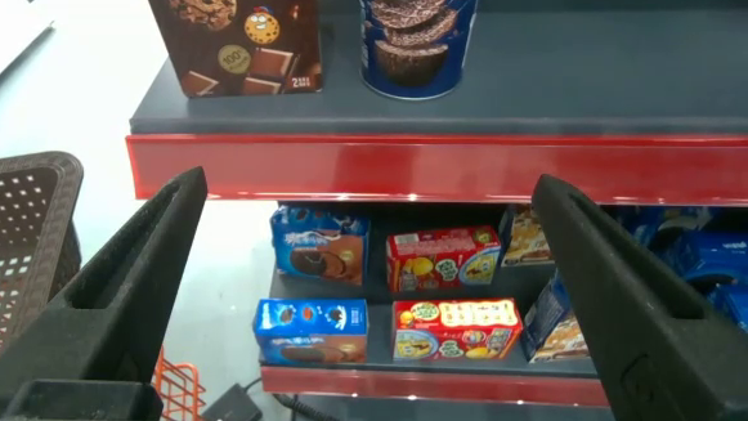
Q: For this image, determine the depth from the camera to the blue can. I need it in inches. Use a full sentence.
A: In this image, the depth of the blue can is roughly 8.0in.
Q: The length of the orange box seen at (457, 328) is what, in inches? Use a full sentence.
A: Judging from the image, the orange box seen at (457, 328) is about 5.6in long.
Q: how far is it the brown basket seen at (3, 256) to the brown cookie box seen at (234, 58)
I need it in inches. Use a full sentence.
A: As the crow flies, the brown basket seen at (3, 256) to the brown cookie box seen at (234, 58) is 10.5in.
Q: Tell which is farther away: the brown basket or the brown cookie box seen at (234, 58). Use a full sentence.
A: For the brown basket versus the brown cookie box seen at (234, 58), the deeper object is the brown basket.
